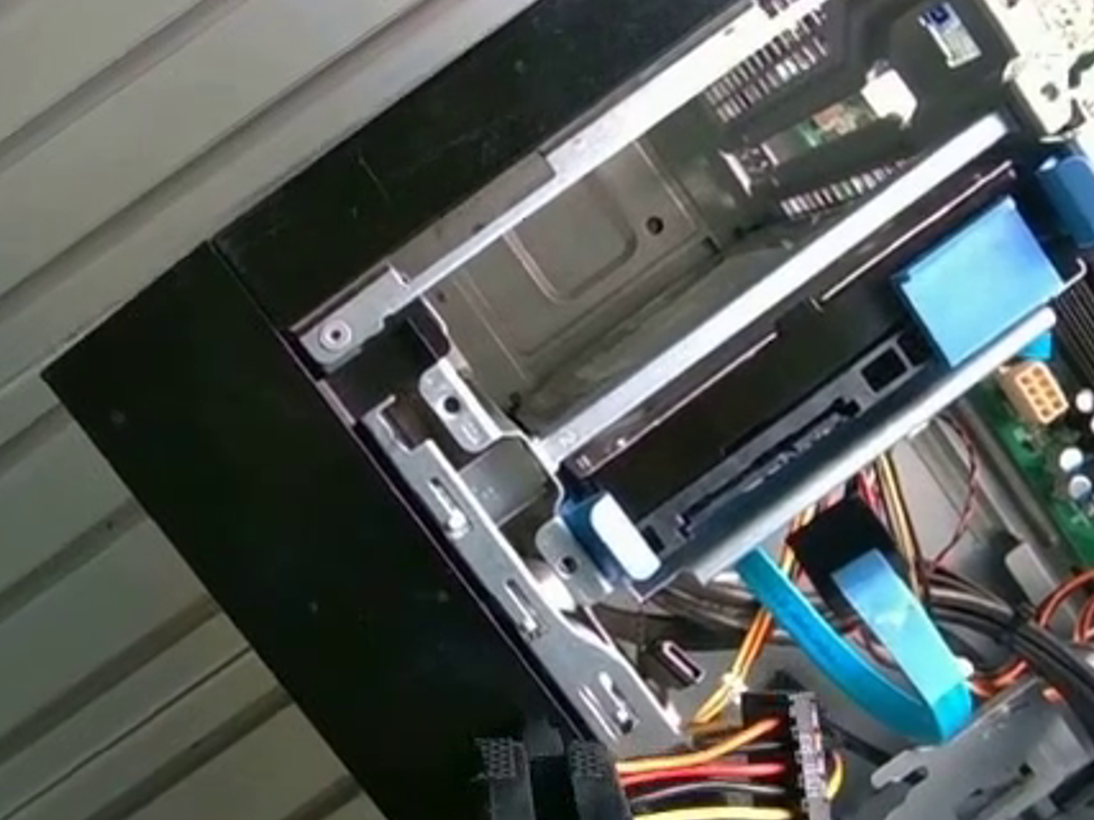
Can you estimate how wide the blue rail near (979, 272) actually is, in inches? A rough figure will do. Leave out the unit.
1
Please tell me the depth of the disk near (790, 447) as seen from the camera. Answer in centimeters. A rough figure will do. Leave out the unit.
19
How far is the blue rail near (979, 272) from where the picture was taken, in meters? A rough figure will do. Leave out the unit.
0.19
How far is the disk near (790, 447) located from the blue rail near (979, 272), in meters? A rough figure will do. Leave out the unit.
0.05
